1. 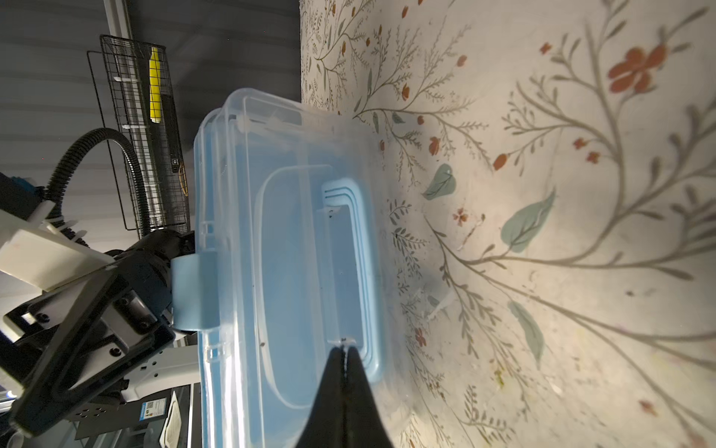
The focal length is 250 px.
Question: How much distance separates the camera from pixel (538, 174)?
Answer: Somewhere near 10.6 centimeters.

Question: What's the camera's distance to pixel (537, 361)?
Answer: Estimated at 11.1 centimeters.

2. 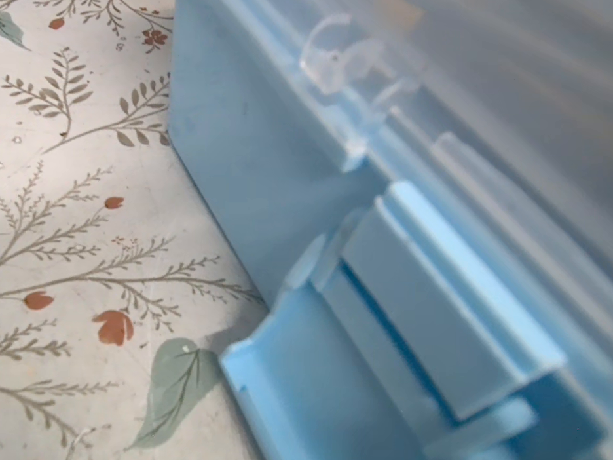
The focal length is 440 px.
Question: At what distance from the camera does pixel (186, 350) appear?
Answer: Maybe 12.4 centimeters.

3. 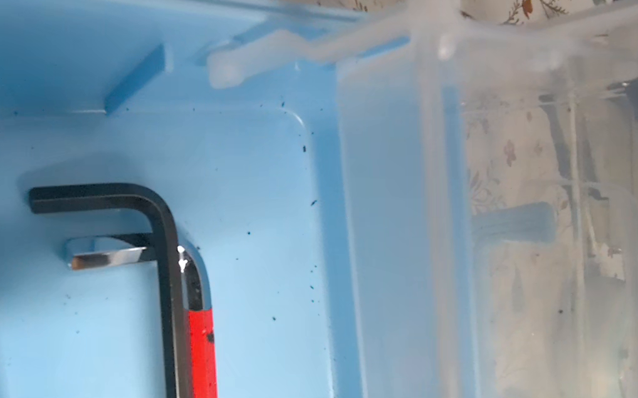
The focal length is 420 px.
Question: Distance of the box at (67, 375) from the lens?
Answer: I'd estimate 12.5 centimeters.

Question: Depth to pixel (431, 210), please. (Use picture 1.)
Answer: Close to 17.8 centimeters.

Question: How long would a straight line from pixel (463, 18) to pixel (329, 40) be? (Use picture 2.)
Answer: It comes to 2.2 centimeters.

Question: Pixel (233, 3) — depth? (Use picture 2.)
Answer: Depth: 10.4 centimeters.

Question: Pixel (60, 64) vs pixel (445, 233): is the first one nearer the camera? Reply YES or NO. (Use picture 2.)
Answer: NO.

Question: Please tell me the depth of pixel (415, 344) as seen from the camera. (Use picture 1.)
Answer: 20.8 centimeters.

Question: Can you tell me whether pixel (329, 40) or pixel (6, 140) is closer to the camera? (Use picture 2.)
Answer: Pixel (329, 40) is the nearer one.

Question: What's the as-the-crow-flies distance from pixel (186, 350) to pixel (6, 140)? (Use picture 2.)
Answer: Best guess: 10.4 centimeters.

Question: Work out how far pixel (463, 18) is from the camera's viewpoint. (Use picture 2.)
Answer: About 8.1 centimeters from the camera.

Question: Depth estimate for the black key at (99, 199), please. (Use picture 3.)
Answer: 12.6 centimeters, roughly.

